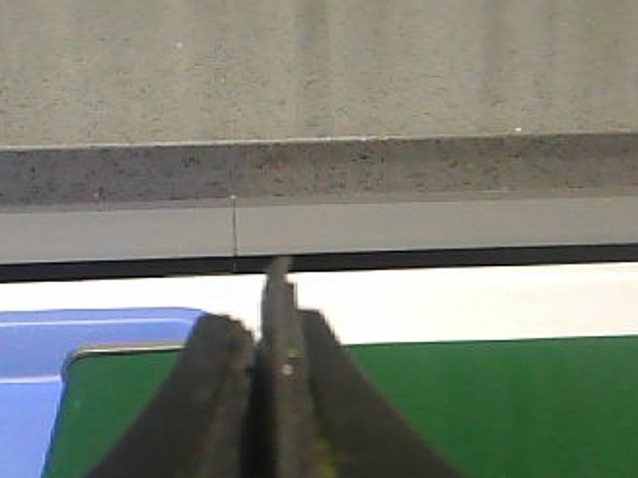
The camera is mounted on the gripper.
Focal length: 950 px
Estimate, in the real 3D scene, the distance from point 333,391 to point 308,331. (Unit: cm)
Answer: 1.6 cm
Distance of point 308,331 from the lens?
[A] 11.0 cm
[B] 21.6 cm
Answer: A
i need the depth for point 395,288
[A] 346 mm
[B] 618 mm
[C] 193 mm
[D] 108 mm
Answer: B
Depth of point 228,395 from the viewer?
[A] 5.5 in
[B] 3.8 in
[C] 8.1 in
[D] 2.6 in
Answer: B
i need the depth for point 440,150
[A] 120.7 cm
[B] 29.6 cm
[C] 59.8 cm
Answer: C
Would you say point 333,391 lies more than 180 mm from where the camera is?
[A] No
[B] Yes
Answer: A
